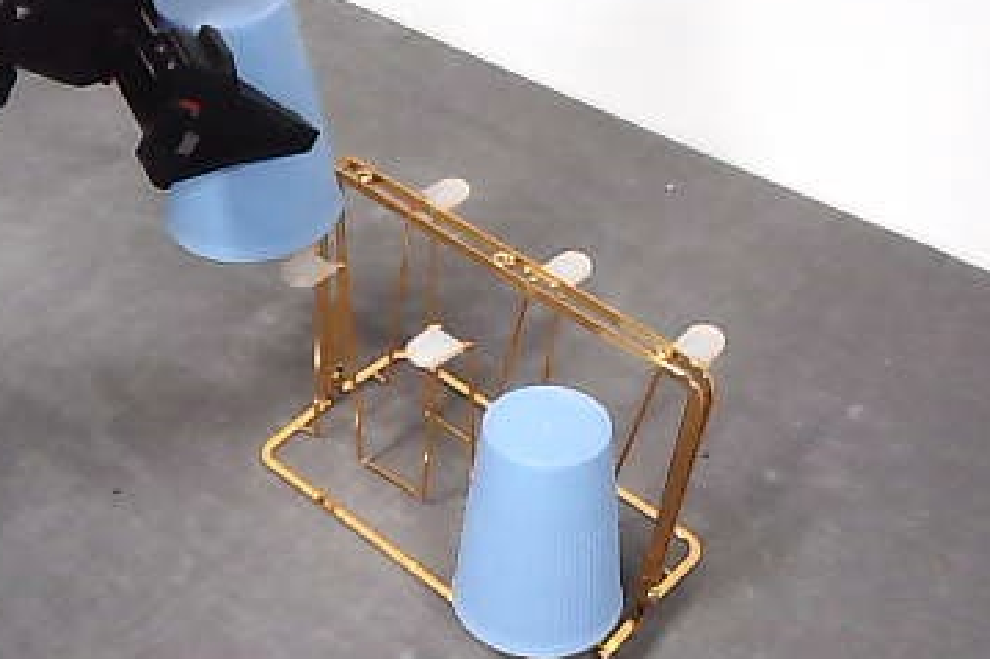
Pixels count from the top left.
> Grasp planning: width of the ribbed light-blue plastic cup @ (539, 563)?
I'd estimate 6.8 cm.
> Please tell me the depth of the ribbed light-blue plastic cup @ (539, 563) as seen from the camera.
54.0 cm, roughly.
